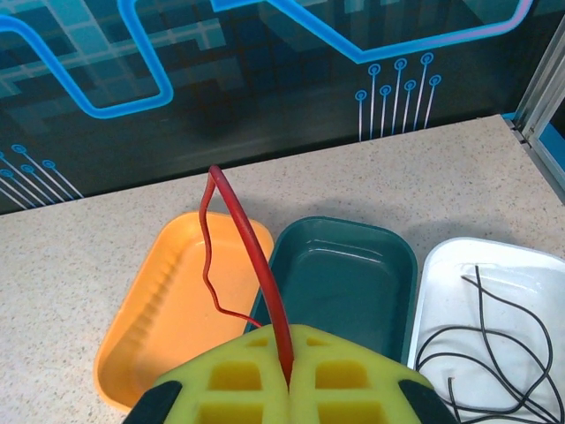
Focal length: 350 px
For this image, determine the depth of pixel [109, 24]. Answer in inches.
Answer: 15.4 inches
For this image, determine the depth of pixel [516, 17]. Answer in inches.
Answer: 17.3 inches
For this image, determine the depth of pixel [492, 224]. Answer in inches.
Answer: 18.1 inches
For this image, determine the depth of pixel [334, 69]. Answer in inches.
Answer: 18.5 inches
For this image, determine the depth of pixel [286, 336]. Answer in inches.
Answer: 2.9 inches
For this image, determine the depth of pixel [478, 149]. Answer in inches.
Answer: 20.8 inches
